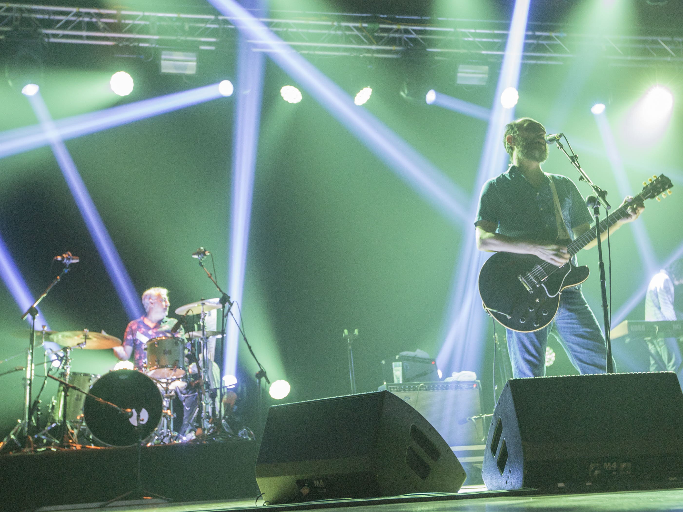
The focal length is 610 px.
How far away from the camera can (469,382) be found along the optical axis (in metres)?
5.26

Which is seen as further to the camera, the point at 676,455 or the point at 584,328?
the point at 584,328

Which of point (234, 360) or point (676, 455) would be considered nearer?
point (676, 455)

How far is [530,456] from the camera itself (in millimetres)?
1807

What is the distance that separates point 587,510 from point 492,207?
1.95m

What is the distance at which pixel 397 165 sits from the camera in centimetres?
745

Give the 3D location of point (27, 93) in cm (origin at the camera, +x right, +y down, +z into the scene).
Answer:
(-304, -158, 593)

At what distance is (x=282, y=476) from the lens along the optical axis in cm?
222

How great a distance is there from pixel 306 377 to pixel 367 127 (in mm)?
3039

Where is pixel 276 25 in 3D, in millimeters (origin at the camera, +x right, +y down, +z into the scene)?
(-643, -2281, 6058)

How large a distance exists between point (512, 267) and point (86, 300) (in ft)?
17.0

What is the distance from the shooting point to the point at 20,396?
6.18 metres

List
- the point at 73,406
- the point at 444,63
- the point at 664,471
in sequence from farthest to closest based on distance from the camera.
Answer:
the point at 444,63 → the point at 73,406 → the point at 664,471

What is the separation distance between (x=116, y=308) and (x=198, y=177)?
5.67 feet

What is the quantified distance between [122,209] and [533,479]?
5970 mm

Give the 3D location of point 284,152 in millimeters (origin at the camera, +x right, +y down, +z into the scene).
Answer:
(-674, -1214, 7183)

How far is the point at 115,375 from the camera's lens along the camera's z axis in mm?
4225

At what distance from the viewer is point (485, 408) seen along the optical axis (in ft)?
21.6

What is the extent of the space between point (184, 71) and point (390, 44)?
216cm

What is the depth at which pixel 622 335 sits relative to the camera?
5.56 meters

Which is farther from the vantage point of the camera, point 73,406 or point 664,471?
point 73,406

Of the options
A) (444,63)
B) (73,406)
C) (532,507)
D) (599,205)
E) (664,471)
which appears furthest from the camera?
(444,63)

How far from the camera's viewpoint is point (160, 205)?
699 cm
